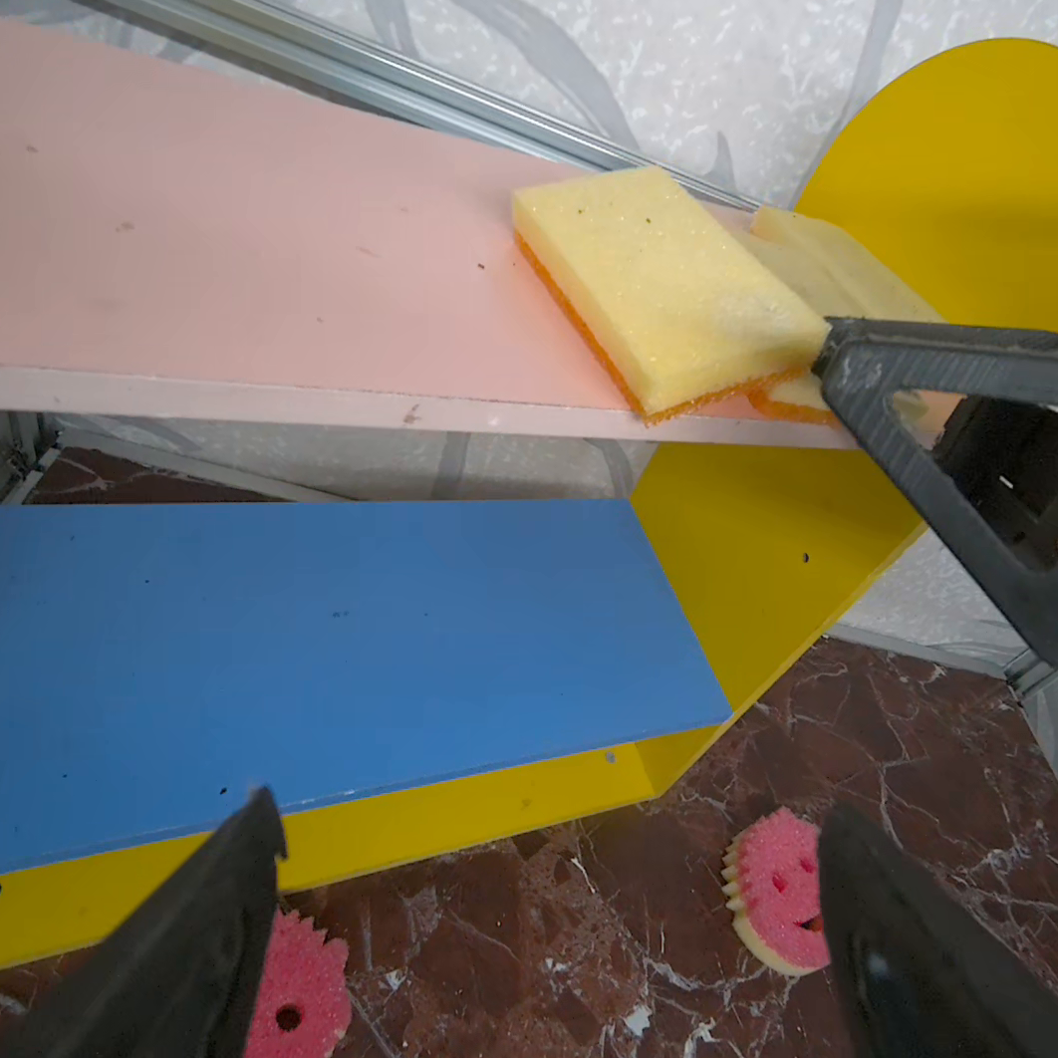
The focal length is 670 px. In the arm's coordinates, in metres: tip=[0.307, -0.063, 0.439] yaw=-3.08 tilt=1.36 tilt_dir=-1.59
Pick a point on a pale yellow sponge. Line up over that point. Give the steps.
Pale yellow sponge: at (693, 326)
Going straight down, the gripper lands at: (485, 920)
Offset right in the picture ≈ 0.058 m
Offset up in the picture ≈ 0.172 m
Picture right, in the arm's axes = (cos(yaw), sin(yaw)) = (cos(-3.08), sin(-3.08)) = (-0.998, -0.062)
Picture up, in the arm's axes = (-sin(yaw), cos(yaw)) = (0.062, -0.998)
Move = offset right · picture right + offset up · picture up = 0.058 · (-0.998, -0.062) + 0.172 · (0.062, -0.998) = (-0.047, -0.175) m
Target = tip + move = (0.307, -0.063) + (-0.047, -0.175) = (0.260, -0.238) m
Distance to move = √((-0.047)² + (-0.175)²) = 0.181 m
Already lined up (within 0.02 m)? 0.181 ≥ 0.02, so no
